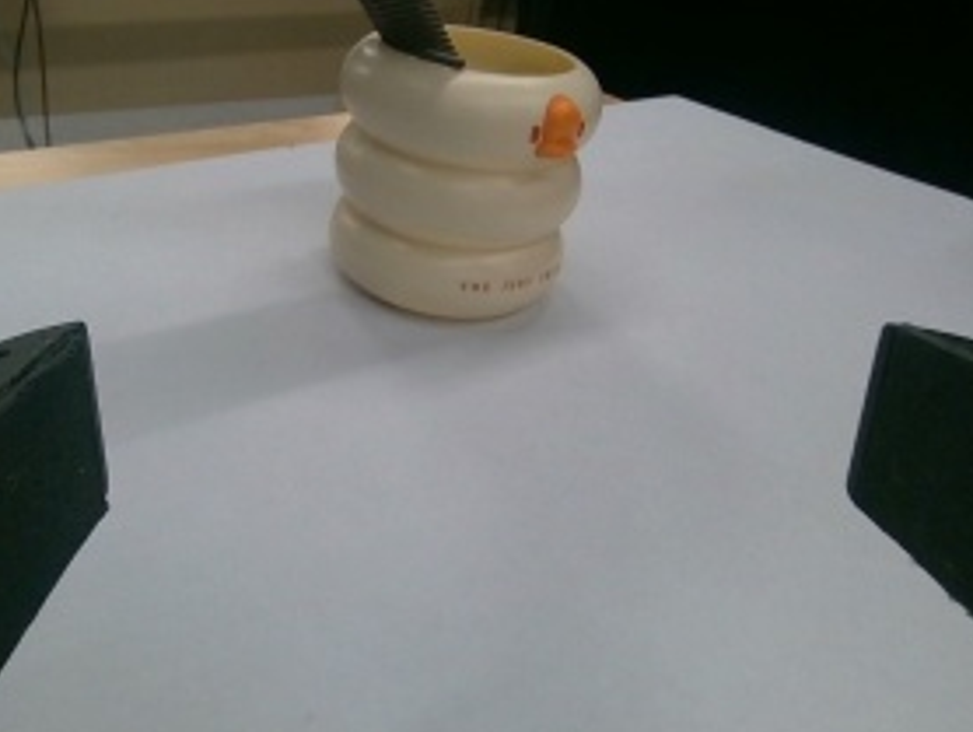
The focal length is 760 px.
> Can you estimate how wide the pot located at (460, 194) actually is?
9.5 centimetres
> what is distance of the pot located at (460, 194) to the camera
28.1 centimetres
